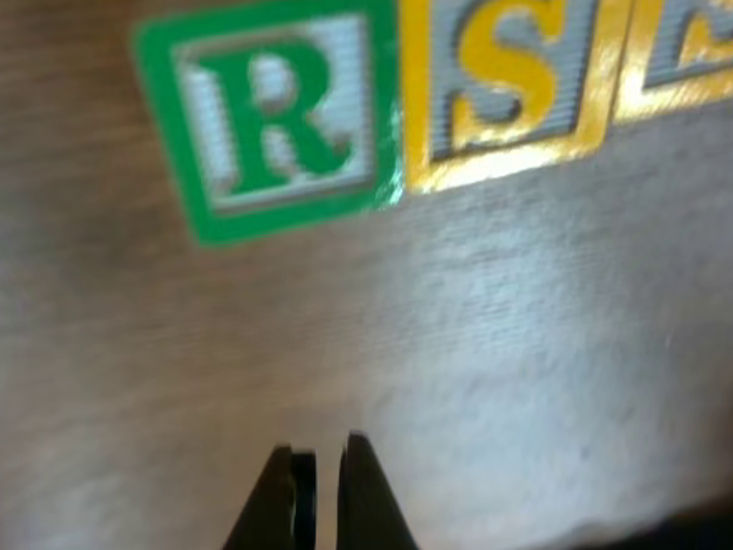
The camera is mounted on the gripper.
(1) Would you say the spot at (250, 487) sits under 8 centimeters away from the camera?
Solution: no
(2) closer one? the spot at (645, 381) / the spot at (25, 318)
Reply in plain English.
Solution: The spot at (25, 318) sits closer.
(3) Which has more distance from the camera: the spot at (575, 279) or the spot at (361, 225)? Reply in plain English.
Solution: I'd go with the spot at (575, 279).
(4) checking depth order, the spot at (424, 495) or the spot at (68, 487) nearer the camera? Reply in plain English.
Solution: Closer: the spot at (68, 487)
